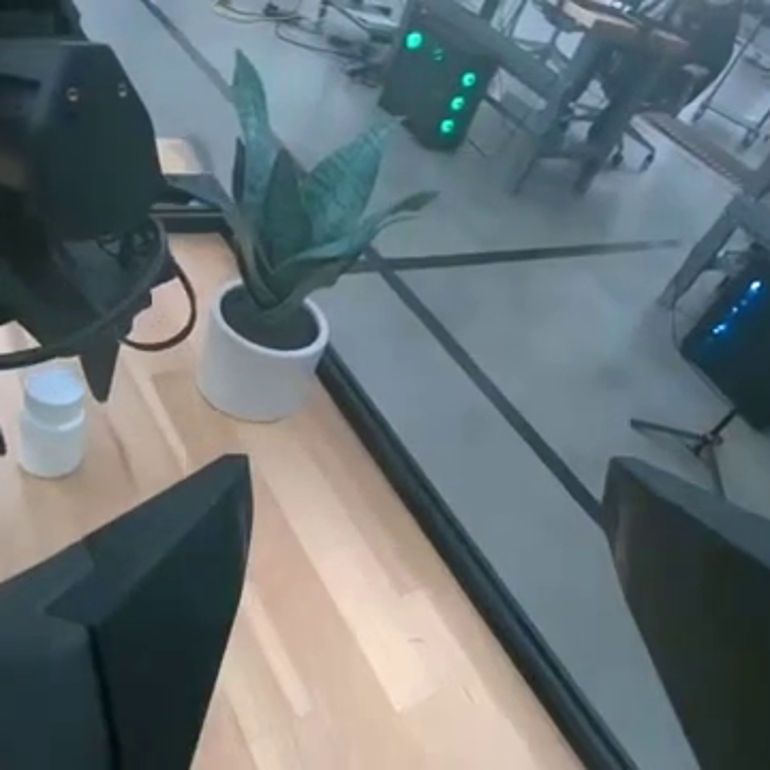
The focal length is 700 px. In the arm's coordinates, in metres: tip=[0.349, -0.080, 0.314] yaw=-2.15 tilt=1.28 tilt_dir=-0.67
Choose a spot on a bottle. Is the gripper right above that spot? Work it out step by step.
Bottle: pixel (52, 420)
Where the gripper would land: below the image
Gap right in the image ≈ -0.131 m
Gap up in the image ≈ 0.251 m
Image right, in the arm's axes = (cos(yaw), sin(yaw)) = (cos(-2.15), sin(-2.15)) = (-0.547, -0.837)
Image up, in the arm's axes = (-sin(yaw), cos(yaw)) = (0.837, -0.547)
Move = gap right × image right + gap up × image up = -0.131 × (-0.547, -0.837) + 0.251 × (0.837, -0.547) = (0.282, -0.028) m
Goal = tip + move = (0.349, -0.080) + (0.282, -0.028) = (0.631, -0.108) m
Length of the move = √(0.282² + (-0.028)²) = 0.283 m
Lined up (within 0.02 m)? 0.283 ≥ 0.02, so no
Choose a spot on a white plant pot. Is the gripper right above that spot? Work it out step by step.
White plant pot: pixel (266, 353)
Where the gripper would land: below the image
Gap right in the image ≈ -0.009 m
Gap up in the image ≈ 0.349 m
Image right, in the arm's axes = (cos(yaw), sin(yaw)) = (cos(-2.15), sin(-2.15)) = (-0.547, -0.837)
Image up, in the arm's axes = (-sin(yaw), cos(yaw)) = (0.837, -0.547)
Move = gap right × image right + gap up × image up = -0.009 × (-0.547, -0.837) + 0.349 × (0.837, -0.547) = (0.297, -0.183) m
Goal = tip + move = (0.349, -0.080) + (0.297, -0.183) = (0.646, -0.263) m
Length of the move = √(0.297² + (-0.183)²) = 0.349 m
Lined up (within 0.02 m)? 0.349 ≥ 0.02, so no
